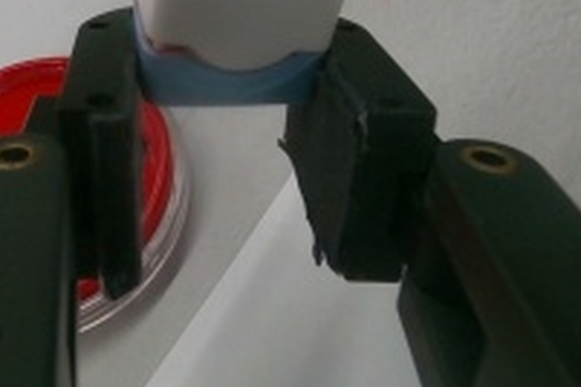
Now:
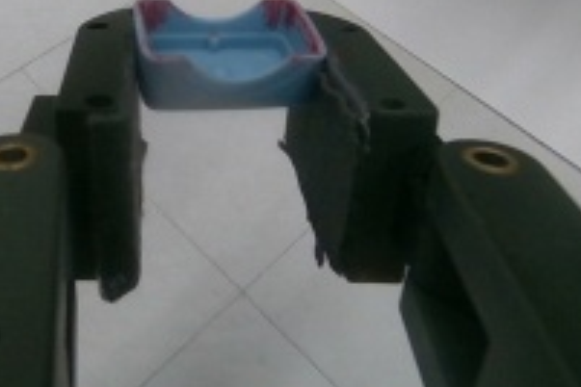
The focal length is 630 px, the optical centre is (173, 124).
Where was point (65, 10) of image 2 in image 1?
out of view
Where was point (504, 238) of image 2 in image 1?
on the gripper
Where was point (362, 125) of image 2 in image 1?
on the gripper
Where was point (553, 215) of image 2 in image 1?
on the gripper
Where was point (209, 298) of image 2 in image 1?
out of view
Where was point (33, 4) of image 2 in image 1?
out of view
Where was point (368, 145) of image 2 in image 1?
on the gripper
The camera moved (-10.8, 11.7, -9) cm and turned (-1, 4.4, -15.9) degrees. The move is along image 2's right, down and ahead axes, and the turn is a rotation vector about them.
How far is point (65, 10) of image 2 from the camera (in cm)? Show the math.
In image 1: out of view, so can't triangulate
Depth by eye ≈ 20.3 cm
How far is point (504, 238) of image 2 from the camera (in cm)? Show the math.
In image 1: it moves with the camera, so can't triangulate
Depth by eye ≈ 6.5 cm
